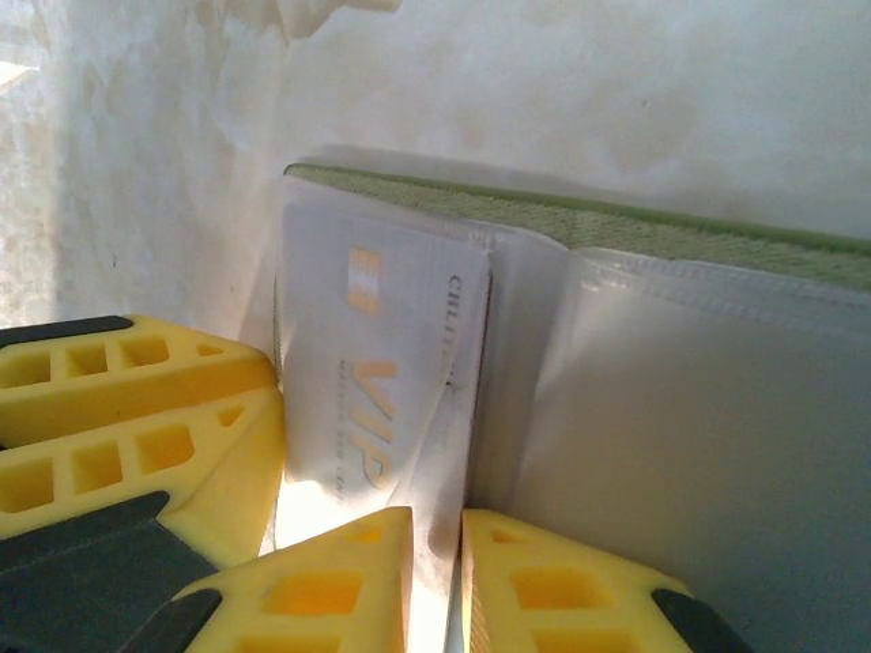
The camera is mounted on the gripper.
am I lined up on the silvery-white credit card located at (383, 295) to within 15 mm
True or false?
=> False.
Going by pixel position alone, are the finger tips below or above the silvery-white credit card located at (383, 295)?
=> In the image, the finger tips are below the silvery-white credit card located at (383, 295).
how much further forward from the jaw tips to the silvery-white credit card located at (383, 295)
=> 2.1 cm along the approach axis.
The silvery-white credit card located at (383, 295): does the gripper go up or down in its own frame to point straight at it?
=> Go up.
